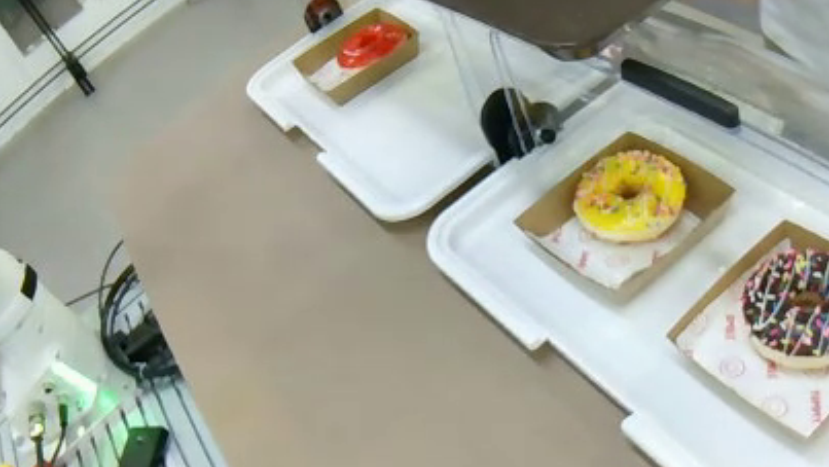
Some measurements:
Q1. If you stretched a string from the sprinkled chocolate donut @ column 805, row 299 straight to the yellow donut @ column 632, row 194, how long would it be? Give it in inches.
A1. 7.4

